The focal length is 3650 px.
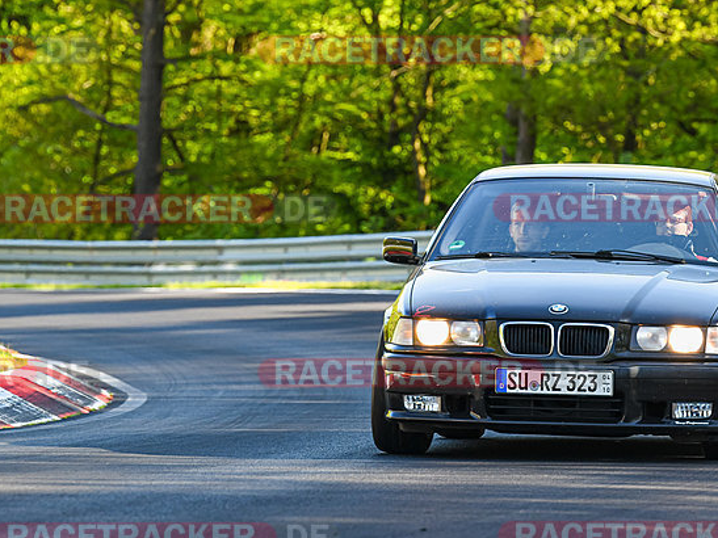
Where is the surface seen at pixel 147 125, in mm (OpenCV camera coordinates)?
(-4408, -2999, 76259)

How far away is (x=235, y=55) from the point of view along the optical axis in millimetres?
79966

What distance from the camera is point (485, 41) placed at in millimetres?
75868

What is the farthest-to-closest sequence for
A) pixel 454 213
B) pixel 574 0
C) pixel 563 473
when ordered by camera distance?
pixel 574 0 > pixel 454 213 > pixel 563 473

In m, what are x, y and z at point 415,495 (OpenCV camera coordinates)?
(0.24, 0.97, 15.72)

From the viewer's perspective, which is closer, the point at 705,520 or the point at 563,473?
the point at 705,520

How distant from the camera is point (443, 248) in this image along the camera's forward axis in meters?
20.2

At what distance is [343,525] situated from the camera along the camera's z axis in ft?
46.1

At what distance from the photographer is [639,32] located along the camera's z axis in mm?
67510

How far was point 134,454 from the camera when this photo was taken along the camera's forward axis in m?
18.7

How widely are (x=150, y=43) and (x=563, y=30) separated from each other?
10.8m

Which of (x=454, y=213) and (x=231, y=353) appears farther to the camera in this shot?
(x=231, y=353)

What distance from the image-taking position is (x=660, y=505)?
1520 centimetres

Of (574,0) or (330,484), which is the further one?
(574,0)

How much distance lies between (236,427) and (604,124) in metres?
50.1

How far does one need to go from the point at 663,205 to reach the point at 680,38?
1807 inches

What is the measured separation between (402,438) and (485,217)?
207cm

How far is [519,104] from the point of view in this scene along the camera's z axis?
71.4m

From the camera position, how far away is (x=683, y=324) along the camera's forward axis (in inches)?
690

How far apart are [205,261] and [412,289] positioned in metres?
39.4

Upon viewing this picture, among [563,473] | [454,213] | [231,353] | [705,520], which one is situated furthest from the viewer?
[231,353]

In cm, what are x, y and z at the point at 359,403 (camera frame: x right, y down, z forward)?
(0, 91, 2481)

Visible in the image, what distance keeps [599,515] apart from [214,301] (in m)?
31.7
